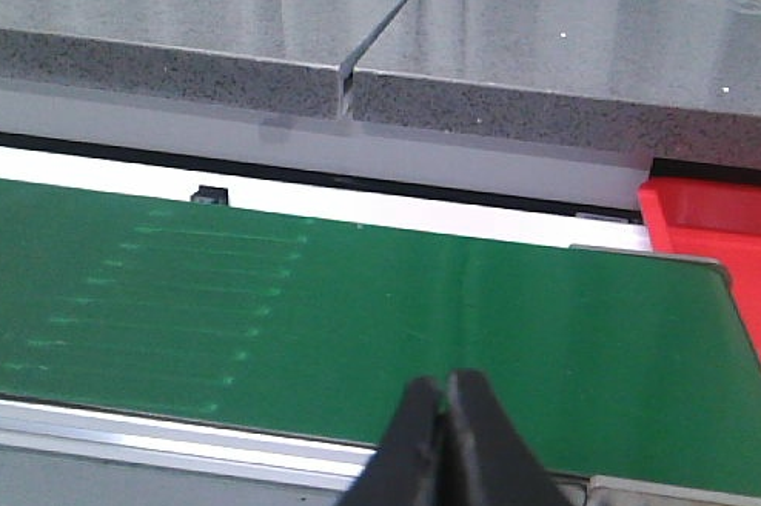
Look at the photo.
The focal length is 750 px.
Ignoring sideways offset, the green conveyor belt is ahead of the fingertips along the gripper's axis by 18.0 centimetres.
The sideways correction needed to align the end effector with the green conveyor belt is 9.2 centimetres left.
